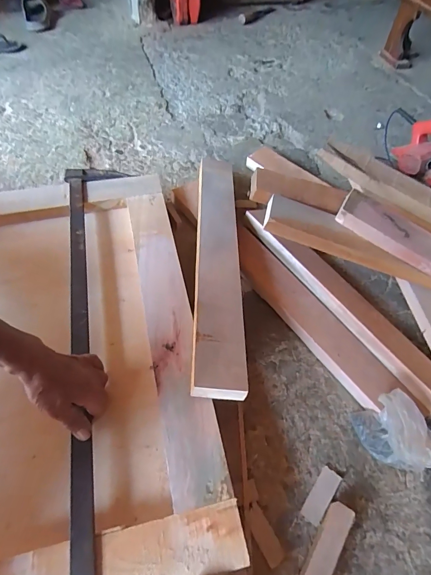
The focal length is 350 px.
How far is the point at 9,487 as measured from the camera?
18.40 inches

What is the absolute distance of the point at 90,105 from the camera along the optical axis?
1.11 m

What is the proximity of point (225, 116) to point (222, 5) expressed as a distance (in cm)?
105.4

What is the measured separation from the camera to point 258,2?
64.23 inches

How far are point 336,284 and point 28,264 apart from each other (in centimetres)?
61.5

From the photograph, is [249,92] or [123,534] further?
[249,92]

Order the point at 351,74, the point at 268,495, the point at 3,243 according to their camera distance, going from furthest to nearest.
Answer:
the point at 351,74 > the point at 3,243 > the point at 268,495

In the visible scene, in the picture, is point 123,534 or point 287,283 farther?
point 287,283

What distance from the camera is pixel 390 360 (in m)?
0.61

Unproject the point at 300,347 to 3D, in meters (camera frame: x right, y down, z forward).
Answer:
(0.161, 0.114, 0.658)

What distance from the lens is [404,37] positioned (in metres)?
1.39

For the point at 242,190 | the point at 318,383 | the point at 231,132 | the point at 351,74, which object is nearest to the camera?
the point at 318,383

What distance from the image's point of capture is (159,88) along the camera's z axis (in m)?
1.18

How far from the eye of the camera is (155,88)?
1.18 meters

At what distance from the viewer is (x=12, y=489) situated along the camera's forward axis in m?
0.47

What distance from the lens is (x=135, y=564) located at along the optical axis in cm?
40.3

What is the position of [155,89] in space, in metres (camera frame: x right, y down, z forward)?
(-0.203, -0.672, 1.179)

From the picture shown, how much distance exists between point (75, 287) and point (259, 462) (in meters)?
0.42

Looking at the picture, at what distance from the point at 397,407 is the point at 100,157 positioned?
91.9 cm

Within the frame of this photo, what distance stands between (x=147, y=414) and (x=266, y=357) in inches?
9.40

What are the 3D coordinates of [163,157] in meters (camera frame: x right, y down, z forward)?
(-0.144, -0.366, 0.979)

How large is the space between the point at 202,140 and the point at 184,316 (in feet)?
2.18

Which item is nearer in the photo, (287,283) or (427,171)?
(287,283)
